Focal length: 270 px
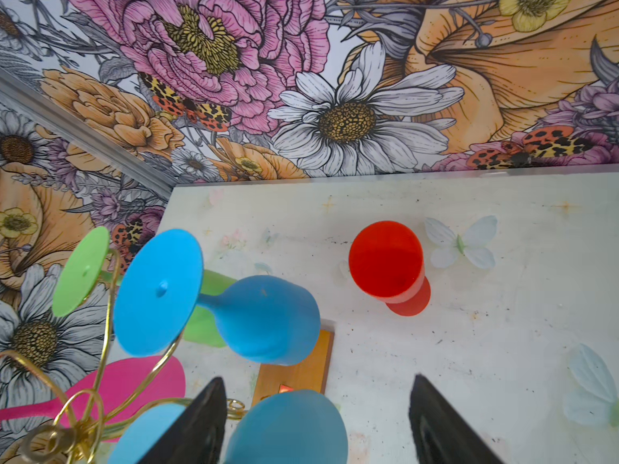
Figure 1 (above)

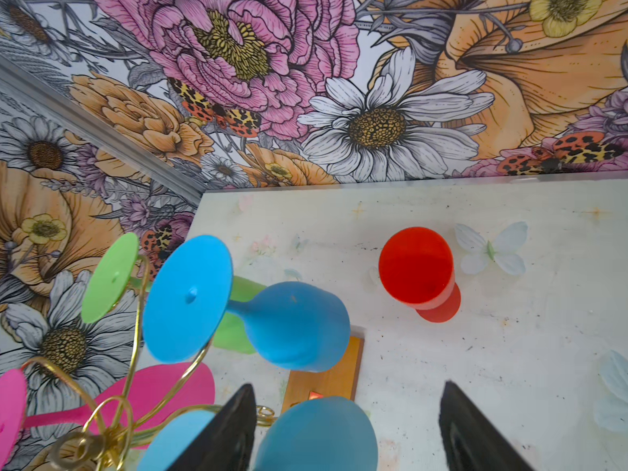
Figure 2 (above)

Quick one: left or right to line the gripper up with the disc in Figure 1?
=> left
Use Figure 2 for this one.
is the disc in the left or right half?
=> left
